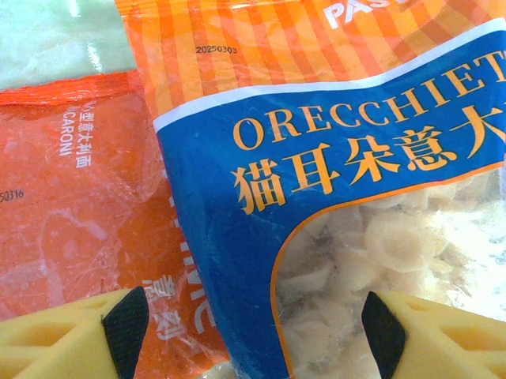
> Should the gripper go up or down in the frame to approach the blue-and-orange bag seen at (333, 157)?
up
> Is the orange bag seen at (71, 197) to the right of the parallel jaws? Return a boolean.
false
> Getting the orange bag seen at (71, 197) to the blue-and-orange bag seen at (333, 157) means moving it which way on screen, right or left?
right
